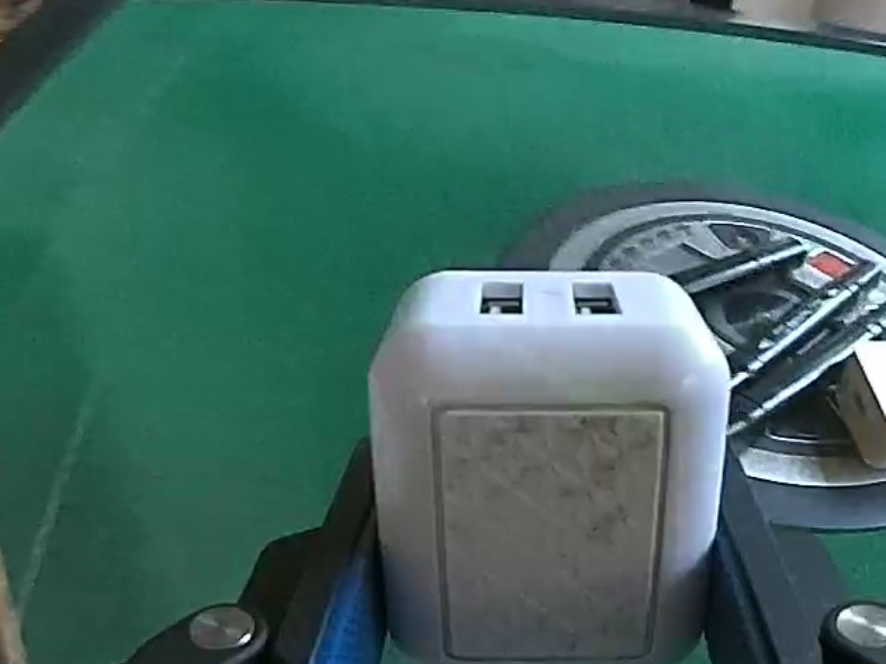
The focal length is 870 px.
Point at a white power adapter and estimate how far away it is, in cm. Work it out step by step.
Position in the image: (543, 415)
Edge pixels: (374, 474), (720, 474)
Size in the image = 720 - 374 = 346 px
Actual size ≈ 3.5 cm
Distance = focal length · actual size / size in the image = 870 · 3.5 / 346 = 8.8 cm
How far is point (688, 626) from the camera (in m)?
0.088
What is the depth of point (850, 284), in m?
0.367
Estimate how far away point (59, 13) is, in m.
0.583
